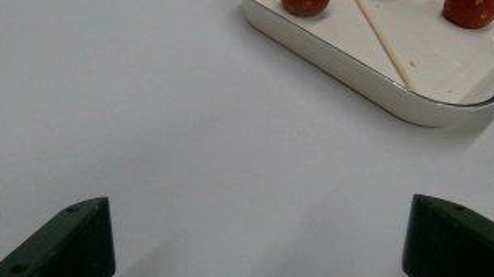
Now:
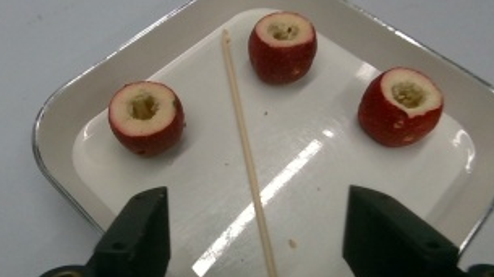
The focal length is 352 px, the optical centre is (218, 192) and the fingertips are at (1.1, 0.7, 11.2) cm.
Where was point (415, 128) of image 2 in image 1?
[490, 4]
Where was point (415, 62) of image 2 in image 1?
out of view
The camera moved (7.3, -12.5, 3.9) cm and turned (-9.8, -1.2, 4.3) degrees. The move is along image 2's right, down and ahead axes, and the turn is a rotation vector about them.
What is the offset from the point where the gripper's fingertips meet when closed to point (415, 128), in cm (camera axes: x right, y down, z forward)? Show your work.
Match in image 1: (490, 4)
Lens distortion: small
Corrected for the turn = (490, 4) rotated by (9.8, 1.2, -4.3) degrees = (518, -111)
Parallax in y = -111 - 128 = -239 px
Pixels from centre = -111 - 192 = -303 px
Depth = (focal length * move down - pixels from centre * move ahead) / parallax = (352 * (-12.5) - (-303) * 3.9) / (-239) = (-4400 - (-1181.7)) / (-239) = -3218.3 / (-239) = 13.5 cm
Right of the camera = (x - centre x) * depth / focal length = (415 - 218) * 13.5 / 352 = 7.6 cm
Down from the camera = (y - centre y) * depth / focal length = (128 - 192) * 13.5 / 352 = -2.5 cm
From the fingertips = (right, down, depth) - fingertips = (7.6, -2.5, 13.5) - (1.1, 0.7, 11.2) = (6.5, -3.2, 2.3) cm
If I closed now, would that point be between the fingertips? no
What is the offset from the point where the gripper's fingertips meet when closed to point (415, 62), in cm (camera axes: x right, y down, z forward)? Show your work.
Match in image 1: out of view, so can't triangulate
Depth by eye: about 15.4 cm
Right of the camera = (x - centre x) * depth / focal length = (415 - 218) * 15.4 / 352 = 8.6 cm
Down from the camera = (y - centre y) * depth / focal length = (62 - 192) * 15.4 / 352 = -5.7 cm
From the fingertips = (right, down, depth) - fingertips = (8.6, -5.7, 15.4) - (1.1, 0.7, 11.2) = (7.5, -6.4, 4.2) cm
If I closed now, would that point be between the fingertips? no
